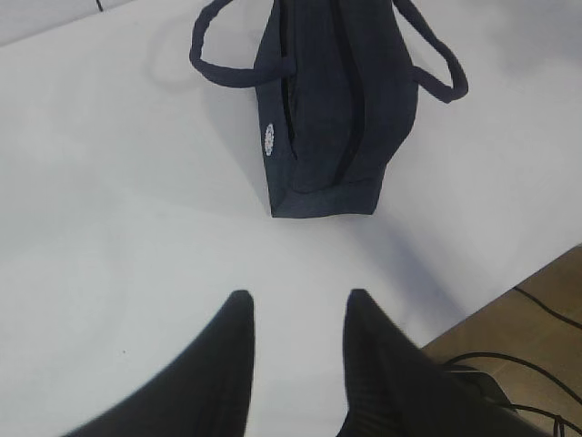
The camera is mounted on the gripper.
Operator: Distance between the lunch bag at (336,119) and the spot at pixel (166,97) please
Measure in centimeters. Answer in JSON.
Robot: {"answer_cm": 27.1}
Operator: Quick one: depth of the spot at pixel (120,143)? Measure in centimeters. Answer in JSON.
Robot: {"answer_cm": 51.4}
Operator: How far is the lunch bag at (336,119) from where the picture was taken? Measure in centimeters. Answer in JSON.
Robot: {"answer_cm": 35.8}
Operator: Looking at this photo, what's the depth of the spot at pixel (217,340)? Measure in centimeters. Answer in JSON.
Robot: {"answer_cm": 9.0}
Operator: I need to know if the spot at pixel (188,394) is closer than 10 cm to the camera. Answer in JSON.
Robot: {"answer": true}
Operator: Check whether the distance from the camera to the spot at pixel (35,76) is below 110 cm. Answer in JSON.
Robot: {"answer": true}
Operator: Camera-to-spot at pixel (166,97) range? Measure in centimeters. Answer in JSON.
Robot: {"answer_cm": 54.4}
Operator: Are the camera and the spot at pixel (317,350) separated by more than 80 cm? Answer in JSON.
Robot: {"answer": false}
